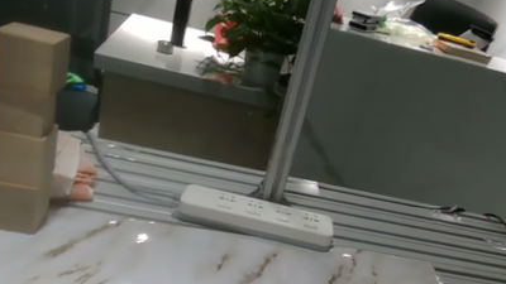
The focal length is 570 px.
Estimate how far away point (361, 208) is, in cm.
99.5
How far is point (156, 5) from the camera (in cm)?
272.8
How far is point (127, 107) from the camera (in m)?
2.110
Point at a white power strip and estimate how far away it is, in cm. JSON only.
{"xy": [210, 207], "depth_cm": 79.8}
